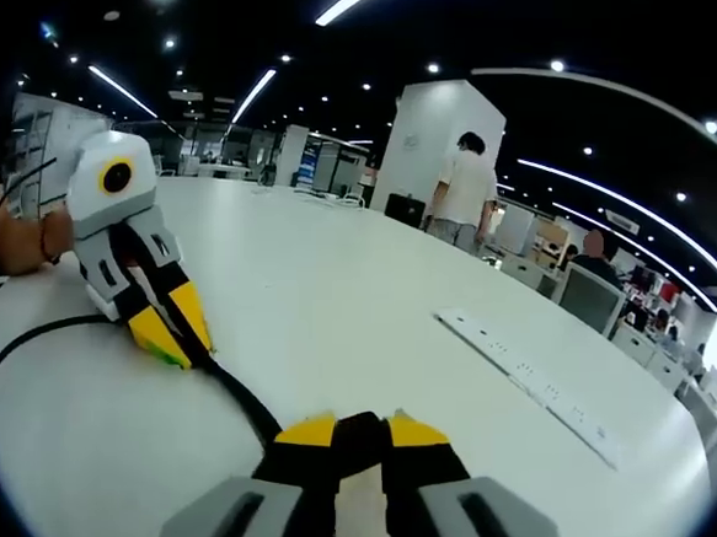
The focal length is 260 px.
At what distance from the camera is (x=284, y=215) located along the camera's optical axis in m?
0.631

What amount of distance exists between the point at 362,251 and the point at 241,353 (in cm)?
35.9

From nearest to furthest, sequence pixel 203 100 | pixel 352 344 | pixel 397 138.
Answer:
pixel 352 344, pixel 397 138, pixel 203 100

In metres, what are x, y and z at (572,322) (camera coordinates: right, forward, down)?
(0.570, 0.505, 0.128)

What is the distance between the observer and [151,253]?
0.143 m

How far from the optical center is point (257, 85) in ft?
11.774

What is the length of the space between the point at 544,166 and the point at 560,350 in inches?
194.35

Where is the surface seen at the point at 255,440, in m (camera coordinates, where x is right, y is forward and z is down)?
(-0.053, 0.102, 0.086)

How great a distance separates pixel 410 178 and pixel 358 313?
2839 millimetres

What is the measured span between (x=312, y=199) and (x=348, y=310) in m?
0.935

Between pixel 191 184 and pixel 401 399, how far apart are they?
110.2cm

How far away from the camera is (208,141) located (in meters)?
5.004

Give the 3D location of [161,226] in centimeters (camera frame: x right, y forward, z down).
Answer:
(-15.3, 15.9, -3.7)

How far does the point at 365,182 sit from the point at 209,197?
11.085 feet

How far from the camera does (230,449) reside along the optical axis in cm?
9.2

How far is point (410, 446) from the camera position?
6.9 cm

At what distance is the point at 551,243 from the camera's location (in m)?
2.139

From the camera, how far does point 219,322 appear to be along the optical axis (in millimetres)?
182

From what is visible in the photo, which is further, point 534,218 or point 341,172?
point 341,172

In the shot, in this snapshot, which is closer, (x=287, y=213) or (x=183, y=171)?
(x=287, y=213)

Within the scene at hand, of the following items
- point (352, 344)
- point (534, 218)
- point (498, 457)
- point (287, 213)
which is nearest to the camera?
point (498, 457)

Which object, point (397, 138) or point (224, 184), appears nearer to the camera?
point (224, 184)

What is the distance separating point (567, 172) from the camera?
328.8 cm
